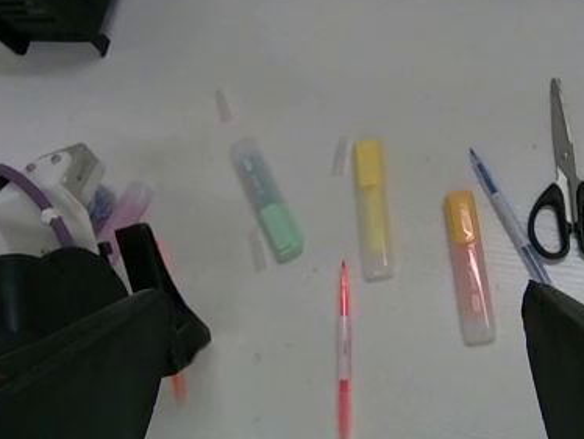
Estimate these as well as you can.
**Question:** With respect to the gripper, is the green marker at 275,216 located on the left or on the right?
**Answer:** left

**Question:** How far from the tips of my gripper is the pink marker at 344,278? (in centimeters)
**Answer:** 34.3 centimeters

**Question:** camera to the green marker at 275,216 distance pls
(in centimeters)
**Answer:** 50.7 centimeters

